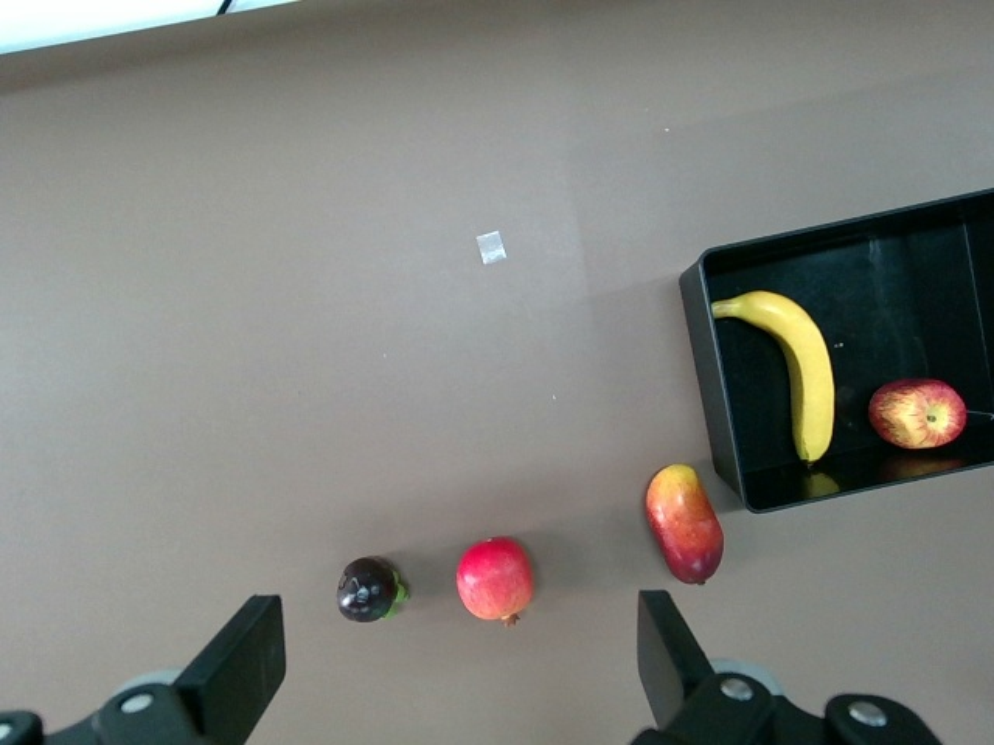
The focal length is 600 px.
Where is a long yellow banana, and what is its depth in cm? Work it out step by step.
Position in the image: (771, 311)
Edge pixels: (748, 292), (832, 430)
Size in the image = √((832 - 748)² + (430 - 292)²) = 162 px
Actual size ≈ 15.9 cm
Depth = focal length × actual size / size in the image = 600 × 15.9 / 162 = 58.9 cm
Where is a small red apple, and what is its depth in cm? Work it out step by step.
Position in the image: (917, 412)
Edge pixels: (917, 379), (917, 447)
Size in the image = 447 - 379 = 68 px
Actual size ≈ 6.7 cm
Depth = focal length × actual size / size in the image = 600 × 6.7 / 68 = 59.1 cm
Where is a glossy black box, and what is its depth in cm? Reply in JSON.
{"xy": [895, 286], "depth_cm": 61.8}
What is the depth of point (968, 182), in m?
0.61
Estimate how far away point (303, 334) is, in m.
0.63
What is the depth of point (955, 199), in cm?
49.7
